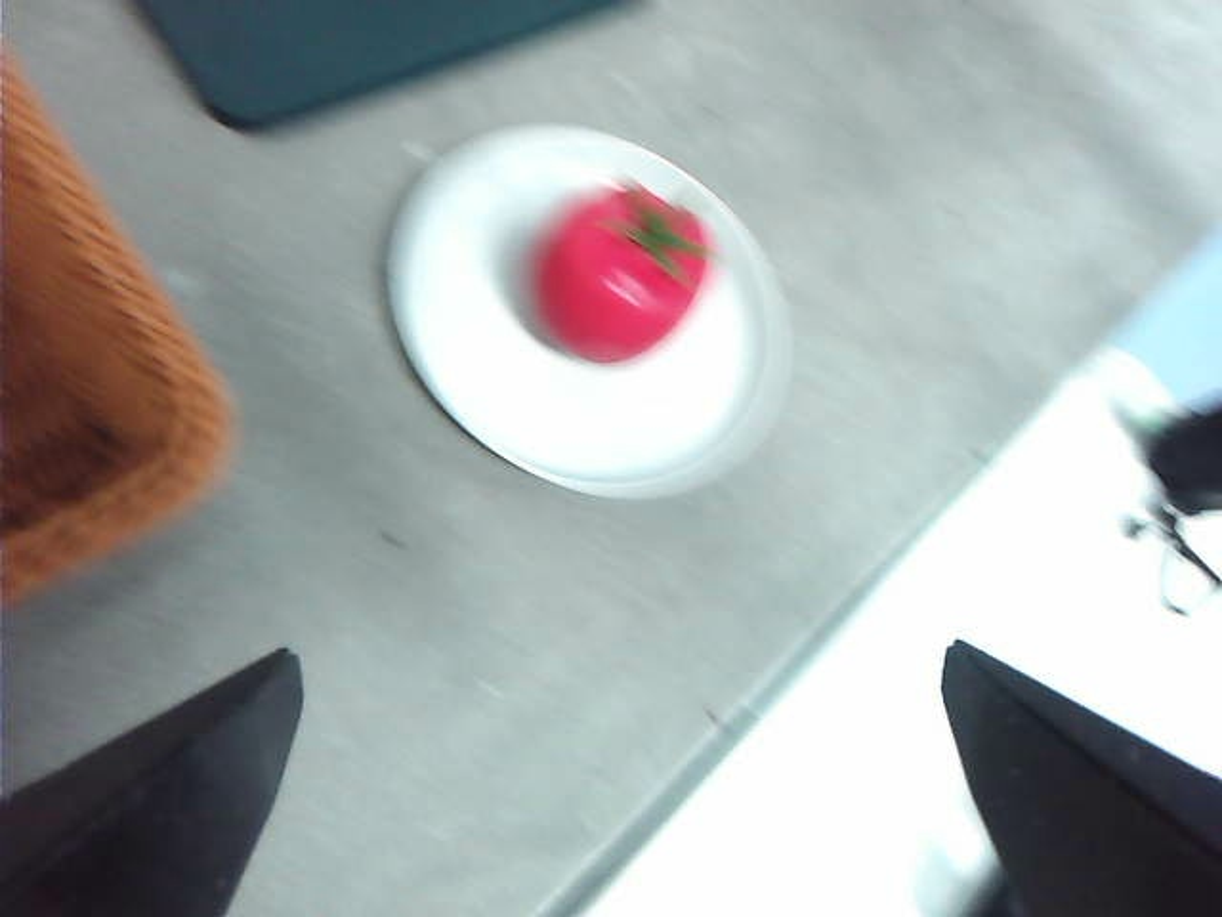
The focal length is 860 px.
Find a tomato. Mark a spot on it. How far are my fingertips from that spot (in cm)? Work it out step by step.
Where the fingertips would meet: pixel (632, 667), depth ≈ 12.3 cm
Tomato: pixel (615, 285), depth ≈ 36.7 cm
Forward = object depth − fingertip depth = 36.7 − 12.3 = 24.4 cm
Right of the fingertips ≈ -0.5 cm
Down from the fingertips ≈ -10.3 cm
Distance = √(forward² + right² + down²) = √(24.4² + (-0.5)² + (-10.3)²) = 26.5 cm
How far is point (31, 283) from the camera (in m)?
0.310
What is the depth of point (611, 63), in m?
0.481
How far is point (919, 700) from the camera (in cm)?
42.2
